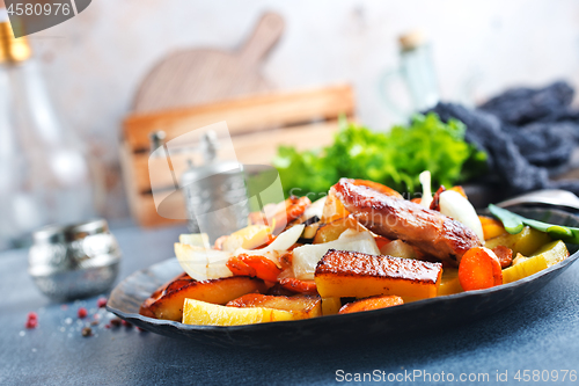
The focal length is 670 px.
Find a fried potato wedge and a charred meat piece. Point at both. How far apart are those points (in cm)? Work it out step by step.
Fried potato wedge: at (198, 292), depth ≈ 41.3 cm
Charred meat piece: at (407, 221), depth ≈ 40.1 cm
Gap across the image ≈ 13.3 cm
Depth gap = 41.3 - 40.1 = 1.2 cm
Total distance = √(gap across the image² + depth gap²) = √(13.3² + 1.2²) = 13.4 cm
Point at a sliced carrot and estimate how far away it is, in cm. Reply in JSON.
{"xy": [372, 304], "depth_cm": 36.5}
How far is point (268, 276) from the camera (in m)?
0.419
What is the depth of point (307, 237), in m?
0.441
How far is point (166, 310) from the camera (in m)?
0.420
